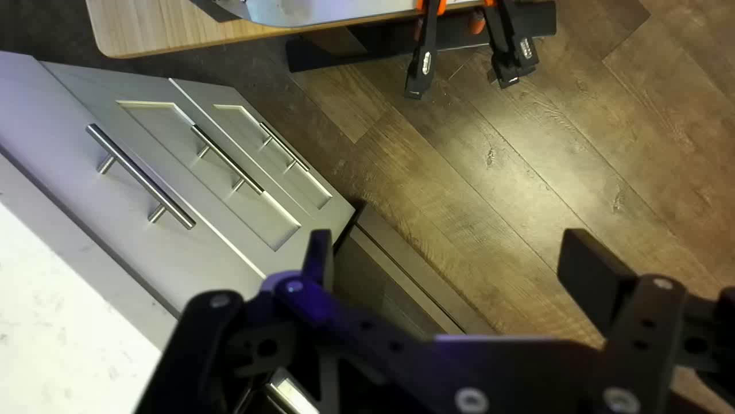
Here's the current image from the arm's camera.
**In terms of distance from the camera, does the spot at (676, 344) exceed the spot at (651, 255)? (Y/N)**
N.

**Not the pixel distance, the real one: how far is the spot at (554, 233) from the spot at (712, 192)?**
0.423 metres.

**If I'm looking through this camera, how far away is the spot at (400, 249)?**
1.146 metres.

